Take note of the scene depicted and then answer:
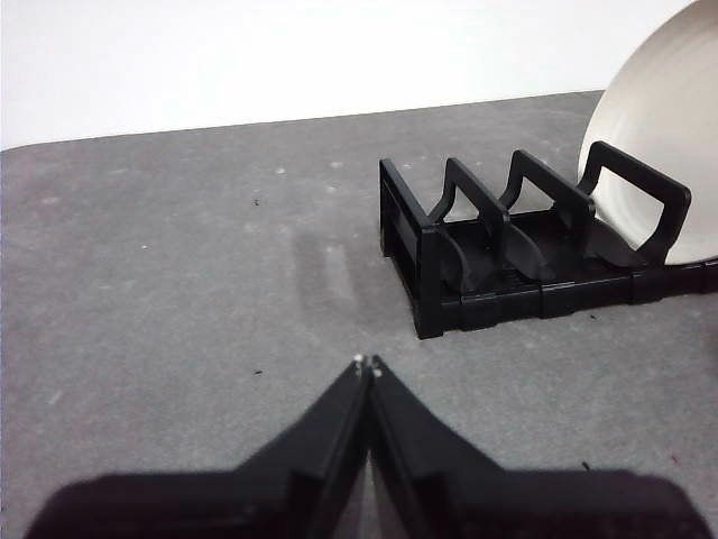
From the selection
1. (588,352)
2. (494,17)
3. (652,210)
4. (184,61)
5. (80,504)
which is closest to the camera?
(80,504)

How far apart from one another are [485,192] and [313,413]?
10.17 inches

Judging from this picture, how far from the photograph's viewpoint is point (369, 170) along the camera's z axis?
0.581 meters

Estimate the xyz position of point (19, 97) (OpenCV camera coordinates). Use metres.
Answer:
(-0.469, -0.234, 0.688)

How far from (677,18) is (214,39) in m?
0.557

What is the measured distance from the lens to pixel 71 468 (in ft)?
0.828

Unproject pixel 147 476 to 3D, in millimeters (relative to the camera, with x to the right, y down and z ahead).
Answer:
(-24, 23, 57)

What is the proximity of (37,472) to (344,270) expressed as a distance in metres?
0.231

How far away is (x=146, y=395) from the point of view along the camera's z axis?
0.293 m

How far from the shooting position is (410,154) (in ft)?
2.032

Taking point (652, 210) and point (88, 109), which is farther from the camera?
point (88, 109)

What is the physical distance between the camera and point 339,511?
8.8 cm

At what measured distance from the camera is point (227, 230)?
465 mm

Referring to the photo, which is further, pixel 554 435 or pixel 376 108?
pixel 376 108

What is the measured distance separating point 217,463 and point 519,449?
15.0cm

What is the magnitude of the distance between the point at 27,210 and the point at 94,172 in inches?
4.08

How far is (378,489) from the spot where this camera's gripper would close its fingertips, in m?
0.032

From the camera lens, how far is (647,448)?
0.823 ft

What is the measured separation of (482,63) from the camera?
2.594 feet

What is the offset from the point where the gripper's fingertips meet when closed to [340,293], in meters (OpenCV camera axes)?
(-0.020, -0.010, 0.242)

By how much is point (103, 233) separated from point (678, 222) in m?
0.462

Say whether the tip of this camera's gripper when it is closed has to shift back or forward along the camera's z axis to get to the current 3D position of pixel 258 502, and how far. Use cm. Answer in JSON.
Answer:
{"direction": "back", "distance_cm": 8.0}

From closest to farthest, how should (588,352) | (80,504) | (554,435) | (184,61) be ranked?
(80,504)
(554,435)
(588,352)
(184,61)

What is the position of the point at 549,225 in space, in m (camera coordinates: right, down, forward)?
(0.146, -0.036, 0.412)

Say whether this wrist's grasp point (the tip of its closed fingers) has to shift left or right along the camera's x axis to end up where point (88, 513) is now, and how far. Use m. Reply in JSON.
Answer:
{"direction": "left", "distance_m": 0.028}

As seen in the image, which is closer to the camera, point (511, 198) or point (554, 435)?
point (554, 435)

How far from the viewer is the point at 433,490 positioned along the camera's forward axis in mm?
61
